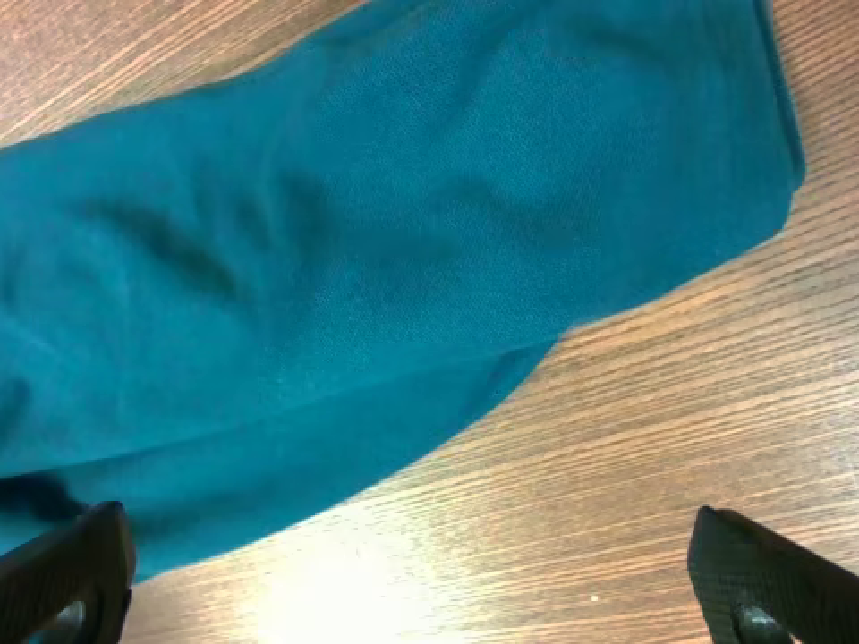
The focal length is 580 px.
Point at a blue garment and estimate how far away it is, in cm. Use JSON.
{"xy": [208, 301], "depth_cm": 21.8}
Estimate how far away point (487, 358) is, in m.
0.207
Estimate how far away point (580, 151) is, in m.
0.180
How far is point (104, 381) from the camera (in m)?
0.238
